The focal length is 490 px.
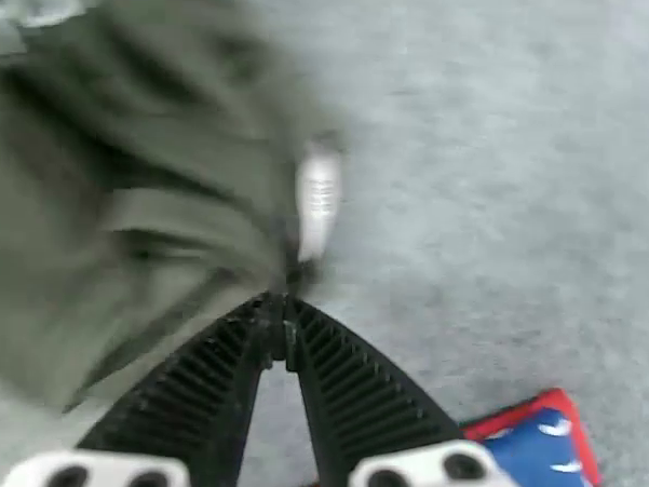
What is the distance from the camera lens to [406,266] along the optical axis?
0.194m

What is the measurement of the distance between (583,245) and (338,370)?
0.140 m

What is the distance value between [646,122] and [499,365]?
111mm

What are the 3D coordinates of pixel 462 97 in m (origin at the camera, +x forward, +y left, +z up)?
(0.176, -0.049, 0.052)

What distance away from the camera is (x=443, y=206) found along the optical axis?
188 millimetres

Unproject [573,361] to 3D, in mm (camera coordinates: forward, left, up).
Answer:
(218, -109, -52)

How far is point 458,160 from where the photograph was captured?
0.183 meters

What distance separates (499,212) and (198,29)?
126 mm

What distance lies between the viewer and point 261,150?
0.156 meters

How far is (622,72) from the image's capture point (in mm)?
180

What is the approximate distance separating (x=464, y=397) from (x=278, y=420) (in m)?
0.082

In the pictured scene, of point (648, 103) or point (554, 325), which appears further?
point (554, 325)

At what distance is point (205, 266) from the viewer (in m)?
0.164

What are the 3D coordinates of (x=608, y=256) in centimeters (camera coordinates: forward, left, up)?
(20.3, -11.6, -0.5)

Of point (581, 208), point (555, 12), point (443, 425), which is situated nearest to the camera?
point (443, 425)

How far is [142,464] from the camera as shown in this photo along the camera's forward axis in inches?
2.96

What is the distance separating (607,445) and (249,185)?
211 millimetres

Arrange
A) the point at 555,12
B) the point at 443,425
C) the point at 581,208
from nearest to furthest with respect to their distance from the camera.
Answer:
1. the point at 443,425
2. the point at 555,12
3. the point at 581,208

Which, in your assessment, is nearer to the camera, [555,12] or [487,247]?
[555,12]

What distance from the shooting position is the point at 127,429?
8.4cm

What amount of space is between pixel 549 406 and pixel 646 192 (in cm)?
9.5

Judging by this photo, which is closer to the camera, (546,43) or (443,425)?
(443,425)

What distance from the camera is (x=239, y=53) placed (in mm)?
151
